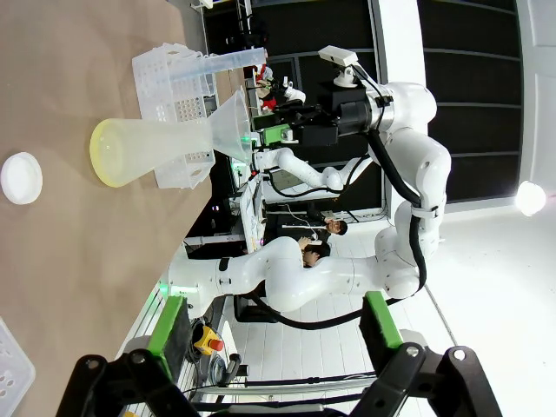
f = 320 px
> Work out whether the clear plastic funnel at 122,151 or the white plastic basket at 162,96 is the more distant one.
the white plastic basket
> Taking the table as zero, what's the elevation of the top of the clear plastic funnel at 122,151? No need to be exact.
162 mm
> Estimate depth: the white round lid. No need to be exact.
240 mm
